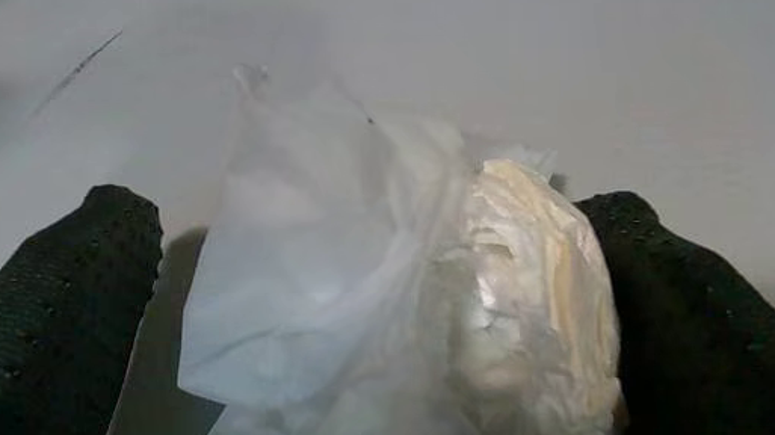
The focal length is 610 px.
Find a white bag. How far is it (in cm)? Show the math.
Position in the image: (324, 331)
Edge pixels: (190, 300), (614, 334)
Size in the image = sqrt((614 - 190)^2 + (334 - 300)^2) = 425 px
True size ≈ 5.3 cm
Distance = focal length * true size / size in the image = 610 * 5.3 / 425 = 7.6 cm
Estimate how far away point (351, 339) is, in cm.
7.4
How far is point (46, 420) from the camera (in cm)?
6.3
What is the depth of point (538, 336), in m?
0.071
